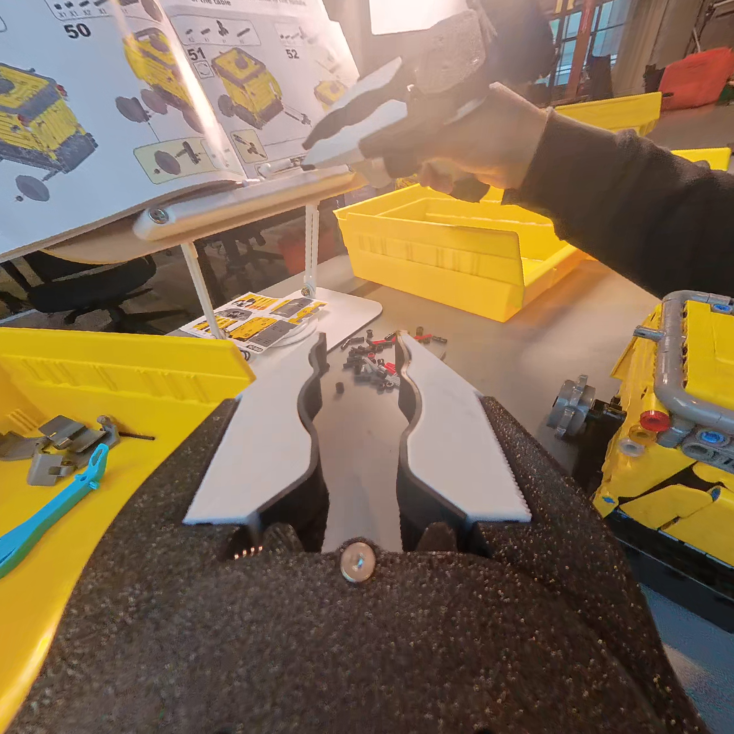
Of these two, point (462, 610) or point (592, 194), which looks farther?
point (592, 194)

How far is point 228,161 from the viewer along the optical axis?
9.31 inches

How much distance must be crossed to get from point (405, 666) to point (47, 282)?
2.41 meters

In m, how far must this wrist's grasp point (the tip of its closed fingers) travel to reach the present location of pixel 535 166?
0.21

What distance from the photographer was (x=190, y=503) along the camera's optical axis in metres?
0.07

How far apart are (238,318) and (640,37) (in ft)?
20.61

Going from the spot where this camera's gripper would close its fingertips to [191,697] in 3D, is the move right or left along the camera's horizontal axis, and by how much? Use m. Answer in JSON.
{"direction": "left", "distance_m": 0.022}

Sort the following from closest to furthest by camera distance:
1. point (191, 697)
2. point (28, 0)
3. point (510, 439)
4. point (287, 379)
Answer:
point (191, 697), point (510, 439), point (287, 379), point (28, 0)

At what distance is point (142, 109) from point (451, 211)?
453 mm

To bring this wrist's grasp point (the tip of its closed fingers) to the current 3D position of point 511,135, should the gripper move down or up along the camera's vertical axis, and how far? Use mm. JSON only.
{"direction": "up", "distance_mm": 159}

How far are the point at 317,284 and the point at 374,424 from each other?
324mm

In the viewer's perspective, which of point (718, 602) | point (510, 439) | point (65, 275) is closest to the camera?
point (510, 439)

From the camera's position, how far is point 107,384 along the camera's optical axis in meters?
0.25

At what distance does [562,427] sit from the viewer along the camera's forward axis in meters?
0.17

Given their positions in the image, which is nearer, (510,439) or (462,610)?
(462,610)

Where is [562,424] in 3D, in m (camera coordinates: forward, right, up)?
(0.169, 0.107, -0.032)

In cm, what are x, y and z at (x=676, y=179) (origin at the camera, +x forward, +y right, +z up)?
(21.2, 21.3, 12.9)

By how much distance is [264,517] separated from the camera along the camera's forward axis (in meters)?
0.06

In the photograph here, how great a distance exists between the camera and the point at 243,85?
260 mm

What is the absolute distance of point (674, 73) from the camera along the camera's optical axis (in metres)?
2.19

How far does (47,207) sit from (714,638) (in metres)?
0.41

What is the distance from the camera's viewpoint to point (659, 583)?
0.14 metres

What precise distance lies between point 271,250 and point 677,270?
2712 mm

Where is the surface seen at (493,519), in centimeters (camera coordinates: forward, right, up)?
(6.3, 2.6, -3.1)

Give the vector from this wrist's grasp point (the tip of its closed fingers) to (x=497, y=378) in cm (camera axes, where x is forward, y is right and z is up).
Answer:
(12.8, 11.9, -2.5)

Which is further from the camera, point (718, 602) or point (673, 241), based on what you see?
point (673, 241)

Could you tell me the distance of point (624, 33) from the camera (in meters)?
3.84
